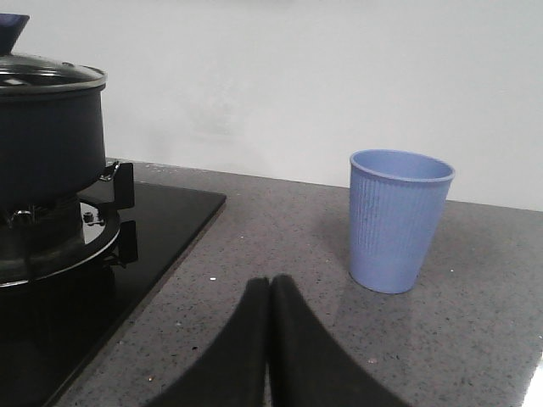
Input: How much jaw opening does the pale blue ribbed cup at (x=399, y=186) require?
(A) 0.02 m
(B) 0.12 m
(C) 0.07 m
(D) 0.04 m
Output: C
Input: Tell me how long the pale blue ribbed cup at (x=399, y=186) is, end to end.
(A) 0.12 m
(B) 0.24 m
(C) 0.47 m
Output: A
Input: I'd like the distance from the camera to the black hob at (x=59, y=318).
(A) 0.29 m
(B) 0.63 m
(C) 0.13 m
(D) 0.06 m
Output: A
